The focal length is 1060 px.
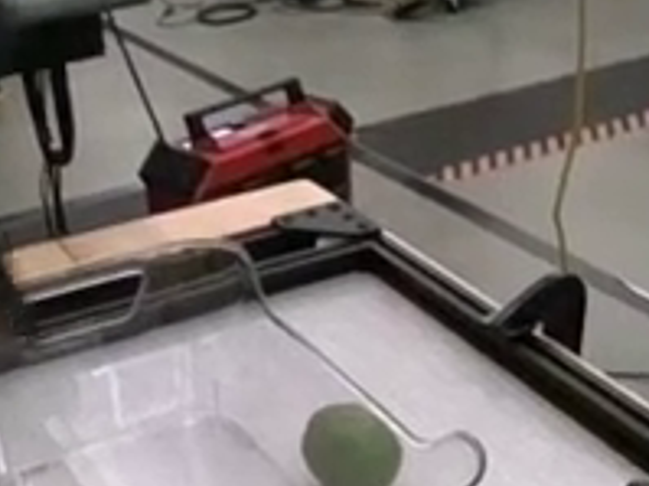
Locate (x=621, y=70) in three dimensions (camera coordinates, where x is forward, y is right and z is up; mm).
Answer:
(4114, 1061, 615)

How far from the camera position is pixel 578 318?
687 mm

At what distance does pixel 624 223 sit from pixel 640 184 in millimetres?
294

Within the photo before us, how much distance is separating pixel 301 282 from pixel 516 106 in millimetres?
3187

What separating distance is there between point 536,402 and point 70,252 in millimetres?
384

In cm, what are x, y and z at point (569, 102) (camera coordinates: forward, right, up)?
(384.2, 82.0, 46.8)

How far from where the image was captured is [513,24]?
4829mm

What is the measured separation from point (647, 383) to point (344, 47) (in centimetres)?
273.6

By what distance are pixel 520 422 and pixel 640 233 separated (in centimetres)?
239.7

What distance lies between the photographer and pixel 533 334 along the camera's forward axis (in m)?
0.654

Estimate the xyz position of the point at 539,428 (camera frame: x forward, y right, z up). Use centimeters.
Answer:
(59.5, 11.6, -10.4)

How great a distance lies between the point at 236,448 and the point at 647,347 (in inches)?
75.86

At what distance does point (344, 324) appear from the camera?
70.6 centimetres

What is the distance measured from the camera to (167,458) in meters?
0.574

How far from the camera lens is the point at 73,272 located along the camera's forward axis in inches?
29.52

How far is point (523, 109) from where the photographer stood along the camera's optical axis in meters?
3.798

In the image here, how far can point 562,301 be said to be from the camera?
2.200ft

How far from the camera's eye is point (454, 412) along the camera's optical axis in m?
0.610
